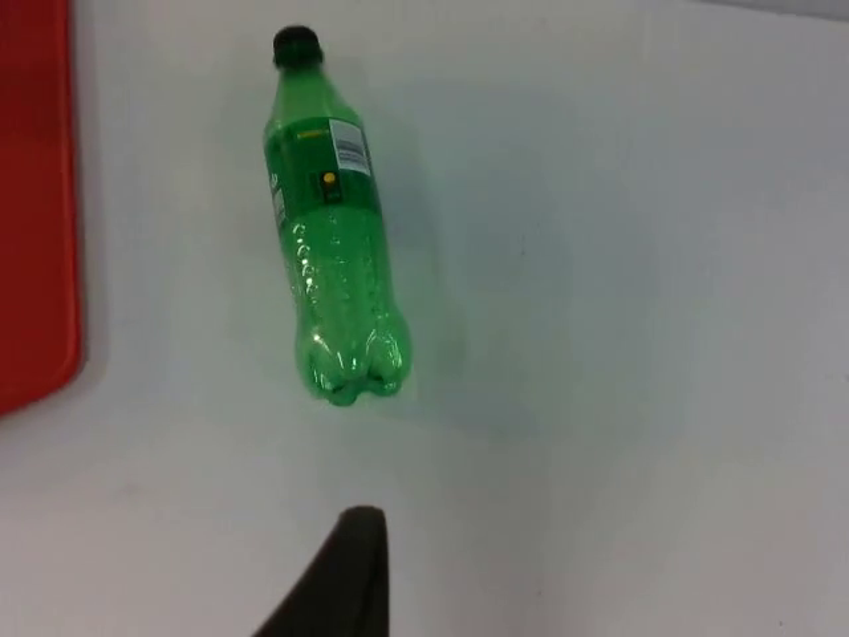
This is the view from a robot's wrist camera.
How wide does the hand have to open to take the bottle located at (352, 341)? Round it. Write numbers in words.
six centimetres
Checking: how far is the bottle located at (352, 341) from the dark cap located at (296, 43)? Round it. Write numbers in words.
twenty-two centimetres
